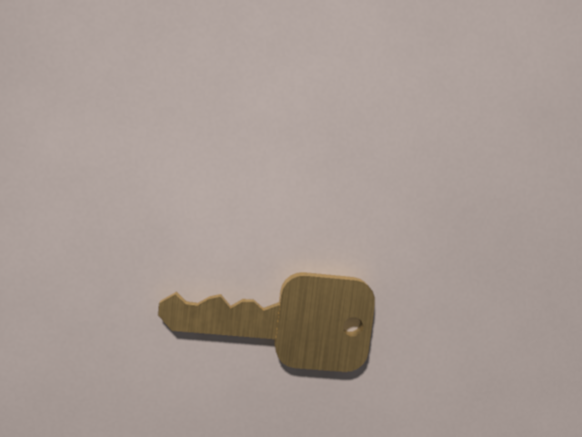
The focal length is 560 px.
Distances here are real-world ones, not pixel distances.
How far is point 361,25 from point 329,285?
0.050 meters

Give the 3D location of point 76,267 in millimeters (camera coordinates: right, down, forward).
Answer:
(-41, 9, 107)

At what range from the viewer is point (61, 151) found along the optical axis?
0.104 metres

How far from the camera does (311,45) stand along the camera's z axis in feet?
0.348

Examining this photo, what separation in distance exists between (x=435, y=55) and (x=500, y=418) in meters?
0.078

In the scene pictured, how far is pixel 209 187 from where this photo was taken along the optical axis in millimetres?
108

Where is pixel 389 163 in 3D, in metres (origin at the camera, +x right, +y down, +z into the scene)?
(0.020, -0.011, 0.110)

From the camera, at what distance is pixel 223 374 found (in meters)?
0.113

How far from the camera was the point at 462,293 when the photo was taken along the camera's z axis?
11.5cm

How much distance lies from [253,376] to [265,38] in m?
0.067

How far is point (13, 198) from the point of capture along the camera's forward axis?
10.5 centimetres

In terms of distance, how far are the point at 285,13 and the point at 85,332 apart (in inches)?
2.87

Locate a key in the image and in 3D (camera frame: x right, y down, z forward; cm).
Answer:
(289,320), at (0.0, 2.0, 10.9)

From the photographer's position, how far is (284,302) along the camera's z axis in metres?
0.109

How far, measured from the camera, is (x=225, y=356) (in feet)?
0.369
